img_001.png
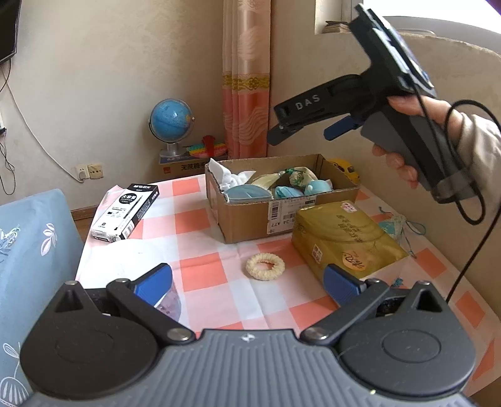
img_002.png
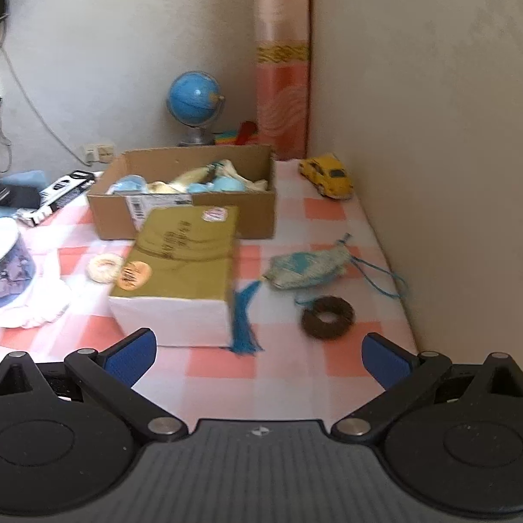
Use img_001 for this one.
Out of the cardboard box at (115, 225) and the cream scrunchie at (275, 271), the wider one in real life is the cardboard box.
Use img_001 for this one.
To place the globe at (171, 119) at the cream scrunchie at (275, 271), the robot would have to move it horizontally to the right in the image.
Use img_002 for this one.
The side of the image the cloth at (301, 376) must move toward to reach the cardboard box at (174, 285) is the left.
